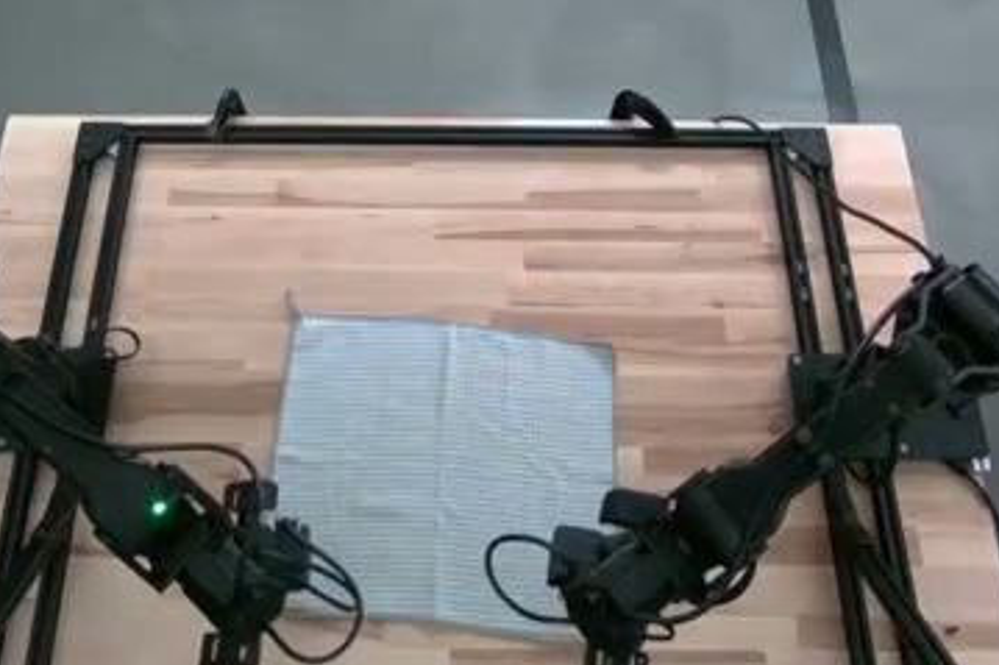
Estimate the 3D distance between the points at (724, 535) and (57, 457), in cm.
51.3
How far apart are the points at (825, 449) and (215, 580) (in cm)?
47.9
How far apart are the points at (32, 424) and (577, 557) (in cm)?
47.2
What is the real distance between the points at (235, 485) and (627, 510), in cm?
39.0
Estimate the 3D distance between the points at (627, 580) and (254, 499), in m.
0.380
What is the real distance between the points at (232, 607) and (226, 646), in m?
0.124
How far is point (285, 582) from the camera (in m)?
0.797
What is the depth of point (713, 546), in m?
0.678
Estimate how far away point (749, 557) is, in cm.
67.4
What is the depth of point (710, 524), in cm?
67.8
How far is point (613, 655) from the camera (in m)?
0.771
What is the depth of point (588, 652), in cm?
77.4
